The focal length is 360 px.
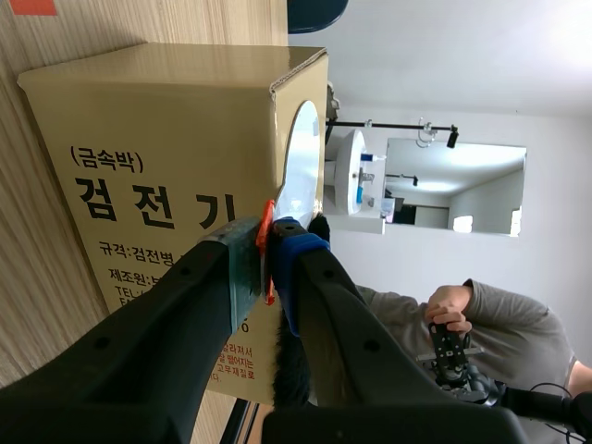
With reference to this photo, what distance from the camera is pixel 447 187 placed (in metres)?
2.670

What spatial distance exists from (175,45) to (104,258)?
0.117 m

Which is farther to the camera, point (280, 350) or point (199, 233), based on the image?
point (280, 350)

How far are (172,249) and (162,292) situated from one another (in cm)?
8.2

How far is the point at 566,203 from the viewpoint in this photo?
212.5cm

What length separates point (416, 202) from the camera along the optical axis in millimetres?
2680

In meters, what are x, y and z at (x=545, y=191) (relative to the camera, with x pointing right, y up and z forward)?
(1.468, 0.167, 2.155)

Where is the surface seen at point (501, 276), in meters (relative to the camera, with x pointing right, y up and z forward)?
(1.231, -0.347, 2.207)

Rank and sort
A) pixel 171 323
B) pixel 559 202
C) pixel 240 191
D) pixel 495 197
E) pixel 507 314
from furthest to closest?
pixel 495 197 > pixel 559 202 > pixel 507 314 > pixel 240 191 > pixel 171 323

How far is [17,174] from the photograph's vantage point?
0.474 ft

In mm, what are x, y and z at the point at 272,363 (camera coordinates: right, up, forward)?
(-14, -71, 178)

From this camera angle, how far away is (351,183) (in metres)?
2.240

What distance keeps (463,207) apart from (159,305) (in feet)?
9.692

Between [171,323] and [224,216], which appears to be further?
[224,216]

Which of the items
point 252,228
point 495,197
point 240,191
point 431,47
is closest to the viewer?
point 252,228

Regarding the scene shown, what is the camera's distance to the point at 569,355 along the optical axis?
2.919 feet

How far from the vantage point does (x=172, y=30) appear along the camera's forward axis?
23.6 centimetres

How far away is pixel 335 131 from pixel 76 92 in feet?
7.663

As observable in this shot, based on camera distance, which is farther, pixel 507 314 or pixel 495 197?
pixel 495 197

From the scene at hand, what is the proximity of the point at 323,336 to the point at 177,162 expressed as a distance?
8.6 cm

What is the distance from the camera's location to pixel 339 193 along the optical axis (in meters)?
2.256

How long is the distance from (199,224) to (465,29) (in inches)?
67.28

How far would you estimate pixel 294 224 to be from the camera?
0.384 feet
